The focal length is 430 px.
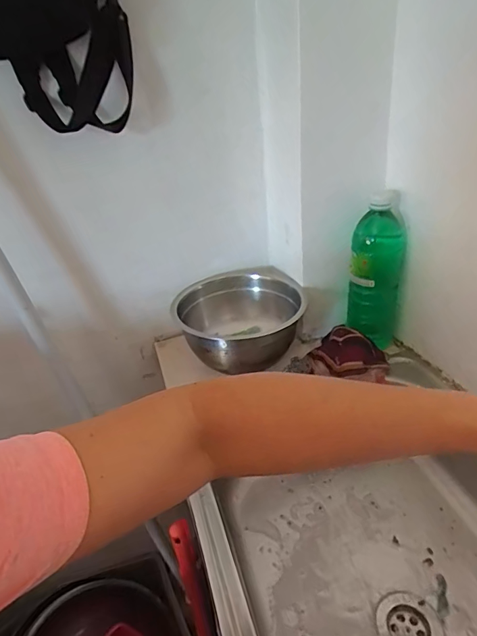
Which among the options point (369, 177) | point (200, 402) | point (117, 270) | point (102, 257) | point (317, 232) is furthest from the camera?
point (117, 270)

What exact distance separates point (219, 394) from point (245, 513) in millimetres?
379

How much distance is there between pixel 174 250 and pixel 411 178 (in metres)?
0.58

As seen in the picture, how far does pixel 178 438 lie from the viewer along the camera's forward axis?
290mm

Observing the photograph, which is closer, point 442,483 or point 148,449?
point 148,449

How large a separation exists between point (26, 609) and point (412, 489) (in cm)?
98.6

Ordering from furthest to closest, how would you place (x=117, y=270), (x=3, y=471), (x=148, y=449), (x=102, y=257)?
1. (x=117, y=270)
2. (x=102, y=257)
3. (x=148, y=449)
4. (x=3, y=471)

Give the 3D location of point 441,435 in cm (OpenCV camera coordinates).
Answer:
(13.5, 7.9, 28.4)

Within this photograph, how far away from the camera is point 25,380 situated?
766mm

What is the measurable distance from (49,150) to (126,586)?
1014mm

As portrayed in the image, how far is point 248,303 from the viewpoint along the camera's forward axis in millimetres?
779

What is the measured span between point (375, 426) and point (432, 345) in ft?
1.34

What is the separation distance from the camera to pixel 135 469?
0.27 meters

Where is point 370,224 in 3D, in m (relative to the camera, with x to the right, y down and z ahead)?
(0.199, -0.141, 0.641)

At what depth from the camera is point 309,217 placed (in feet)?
2.45

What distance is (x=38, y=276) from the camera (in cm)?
73.2

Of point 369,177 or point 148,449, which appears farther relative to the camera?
point 369,177

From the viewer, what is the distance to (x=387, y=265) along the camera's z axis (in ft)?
2.15

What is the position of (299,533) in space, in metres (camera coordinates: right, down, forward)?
(0.084, 0.294, 0.582)

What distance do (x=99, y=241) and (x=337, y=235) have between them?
1.719 ft

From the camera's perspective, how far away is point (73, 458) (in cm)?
25.3

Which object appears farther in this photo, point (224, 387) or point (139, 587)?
point (139, 587)

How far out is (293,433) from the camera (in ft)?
0.99
